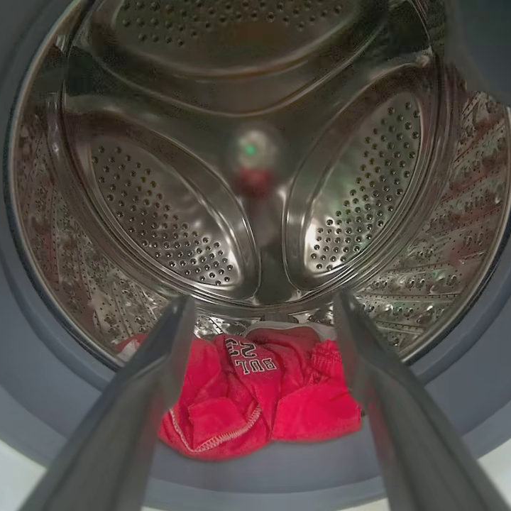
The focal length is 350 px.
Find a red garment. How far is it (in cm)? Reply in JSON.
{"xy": [264, 394], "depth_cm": 25.3}
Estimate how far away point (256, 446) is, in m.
0.244
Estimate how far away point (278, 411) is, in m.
0.248
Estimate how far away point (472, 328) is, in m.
0.205
